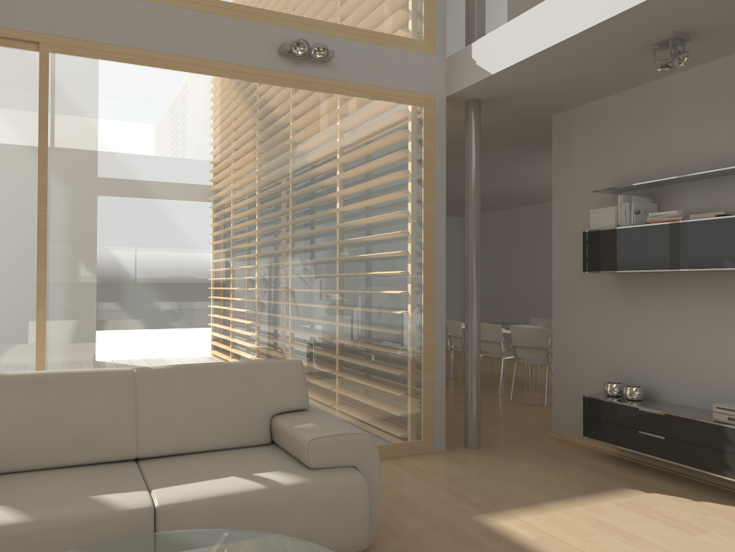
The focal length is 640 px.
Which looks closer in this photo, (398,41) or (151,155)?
(151,155)

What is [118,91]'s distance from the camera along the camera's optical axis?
386 cm

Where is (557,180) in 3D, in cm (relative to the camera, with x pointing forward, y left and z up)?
(535, -159, 80)

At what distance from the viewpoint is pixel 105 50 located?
151 inches

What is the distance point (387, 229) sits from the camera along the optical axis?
465 cm

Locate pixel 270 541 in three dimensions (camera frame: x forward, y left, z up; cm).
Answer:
(219, 34, -91)

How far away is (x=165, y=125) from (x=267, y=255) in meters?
1.04

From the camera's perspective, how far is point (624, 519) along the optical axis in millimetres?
3431

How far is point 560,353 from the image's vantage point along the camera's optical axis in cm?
529

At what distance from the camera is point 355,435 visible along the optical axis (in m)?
2.95

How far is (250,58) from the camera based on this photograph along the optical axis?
4214 millimetres

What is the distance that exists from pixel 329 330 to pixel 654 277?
7.58 feet

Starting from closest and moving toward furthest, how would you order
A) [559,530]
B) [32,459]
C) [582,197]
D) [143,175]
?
[32,459]
[559,530]
[143,175]
[582,197]

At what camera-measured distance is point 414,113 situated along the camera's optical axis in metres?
4.76

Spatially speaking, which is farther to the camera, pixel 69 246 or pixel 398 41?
pixel 398 41

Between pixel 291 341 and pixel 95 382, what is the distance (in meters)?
1.51

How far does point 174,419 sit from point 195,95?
2089mm

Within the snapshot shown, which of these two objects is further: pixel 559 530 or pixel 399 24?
pixel 399 24

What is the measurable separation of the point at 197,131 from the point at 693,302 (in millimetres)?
3411

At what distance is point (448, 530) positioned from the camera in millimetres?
3260

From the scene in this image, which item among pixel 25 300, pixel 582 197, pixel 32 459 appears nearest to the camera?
pixel 32 459

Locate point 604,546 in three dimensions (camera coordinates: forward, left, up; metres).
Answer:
(3.07, -1.14, -1.30)

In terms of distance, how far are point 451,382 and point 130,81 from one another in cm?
566
